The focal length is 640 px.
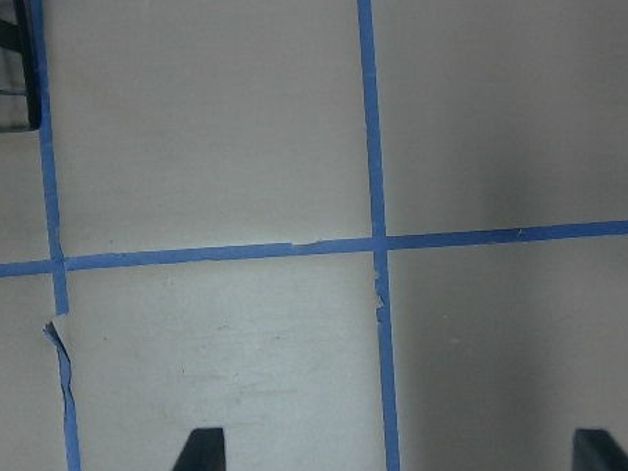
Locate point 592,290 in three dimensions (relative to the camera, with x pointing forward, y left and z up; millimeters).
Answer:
(453, -200, -40)

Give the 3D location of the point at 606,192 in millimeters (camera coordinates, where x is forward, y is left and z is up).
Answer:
(447, -208, 31)

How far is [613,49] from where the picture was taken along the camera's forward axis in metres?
0.440

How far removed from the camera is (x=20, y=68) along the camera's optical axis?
18.91 inches

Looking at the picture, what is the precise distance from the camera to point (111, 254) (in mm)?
487

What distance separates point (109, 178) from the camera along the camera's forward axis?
0.484 metres

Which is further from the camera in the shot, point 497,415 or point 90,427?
point 90,427

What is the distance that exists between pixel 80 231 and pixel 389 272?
232 mm

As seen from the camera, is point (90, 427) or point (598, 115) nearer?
point (598, 115)

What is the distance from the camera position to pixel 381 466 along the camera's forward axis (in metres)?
0.478

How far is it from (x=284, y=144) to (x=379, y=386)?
0.191 metres

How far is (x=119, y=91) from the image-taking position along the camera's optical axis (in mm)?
478

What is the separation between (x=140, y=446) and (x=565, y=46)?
16.90 inches

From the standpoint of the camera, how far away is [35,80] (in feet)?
1.581

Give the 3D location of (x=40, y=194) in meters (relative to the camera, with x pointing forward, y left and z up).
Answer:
(0.490, 0.204, 0.031)

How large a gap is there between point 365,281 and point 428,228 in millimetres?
59

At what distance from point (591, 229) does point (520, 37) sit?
5.75 inches

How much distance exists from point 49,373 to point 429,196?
1.036 ft

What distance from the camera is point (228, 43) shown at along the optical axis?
0.467 metres

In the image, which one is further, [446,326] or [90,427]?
[90,427]

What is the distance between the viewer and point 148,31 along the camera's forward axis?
1.551ft
